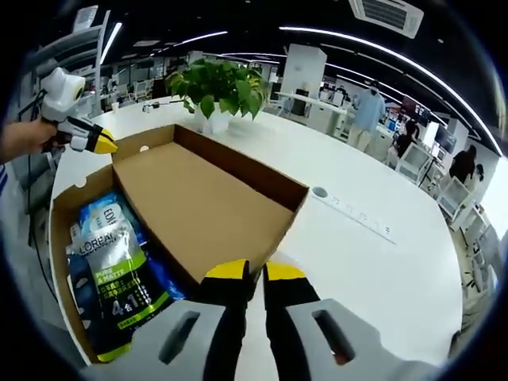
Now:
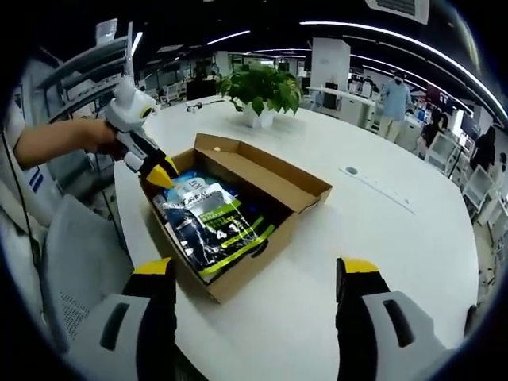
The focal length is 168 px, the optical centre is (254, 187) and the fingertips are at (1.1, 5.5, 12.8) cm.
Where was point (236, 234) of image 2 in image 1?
[135, 312]
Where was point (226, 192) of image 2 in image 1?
[133, 236]
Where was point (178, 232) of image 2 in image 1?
[77, 292]
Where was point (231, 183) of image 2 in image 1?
[140, 222]
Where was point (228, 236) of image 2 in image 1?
[125, 314]
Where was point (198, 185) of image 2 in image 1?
[112, 217]
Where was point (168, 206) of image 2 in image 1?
[71, 251]
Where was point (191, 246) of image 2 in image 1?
[88, 317]
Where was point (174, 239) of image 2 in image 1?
[74, 300]
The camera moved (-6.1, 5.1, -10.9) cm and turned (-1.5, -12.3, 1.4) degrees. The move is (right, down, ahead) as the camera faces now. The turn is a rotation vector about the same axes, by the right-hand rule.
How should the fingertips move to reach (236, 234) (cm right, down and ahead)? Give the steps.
Same point in image 1: (135, 312)
Lens distortion: too large to triangulate
Estimated depth ~ 22.5 cm
Right of the camera ~ -2.5 cm
Down from the camera ~ 6.5 cm
From the fingertips = (right, down, depth) - fingertips = (-2.5, 6.5, 22.5) - (1.1, 5.5, 12.8) = (-3.6, 1.0, 9.7) cm
Between the fingers? no
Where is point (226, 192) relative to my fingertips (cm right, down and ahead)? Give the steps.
Same point in image 1: (133, 236)
Lens distortion: too large to triangulate
Estimated depth ~ 30.5 cm
Right of the camera = (x - centre x) * depth / focal length = (226 - 254) * 30.5 / 168 = -5.1 cm
Down from the camera = (y - centre y) * depth / focal length = (192 - 187) * 30.5 / 168 = 0.9 cm
From the fingertips = (right, down, depth) - fingertips = (-5.1, 0.9, 30.5) - (1.1, 5.5, 12.8) = (-6.2, -4.6, 17.7) cm
Between the fingers? no
